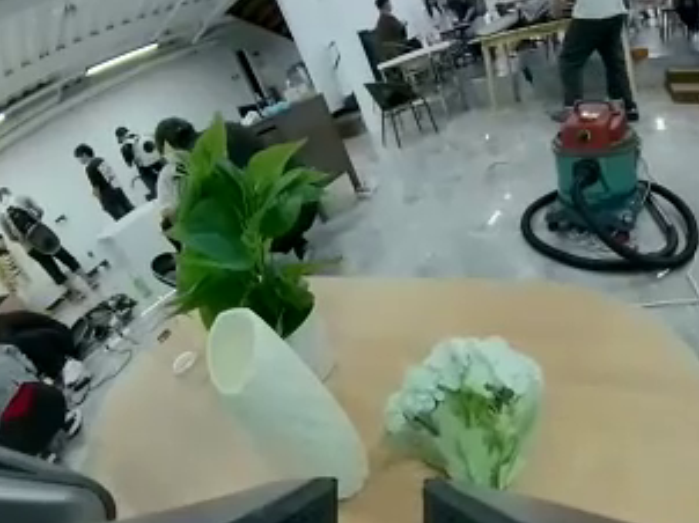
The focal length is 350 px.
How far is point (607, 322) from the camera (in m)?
0.36
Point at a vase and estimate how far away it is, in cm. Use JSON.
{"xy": [283, 399], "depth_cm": 23.2}
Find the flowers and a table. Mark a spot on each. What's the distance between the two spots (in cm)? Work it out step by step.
Flowers: at (468, 399), depth ≈ 26.0 cm
Table: at (660, 415), depth ≈ 26.2 cm
Gap across the image ≈ 18.9 cm
Depth gap = 26.2 − 26.0 = 0.2 cm
Straight-line distance = √(gap across the image² + depth gap²) = √(18.9² + 0.2²) = 18.9 cm
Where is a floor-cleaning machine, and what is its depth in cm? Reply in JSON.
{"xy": [598, 197], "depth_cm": 109.7}
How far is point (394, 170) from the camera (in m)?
2.67
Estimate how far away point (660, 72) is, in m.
2.33
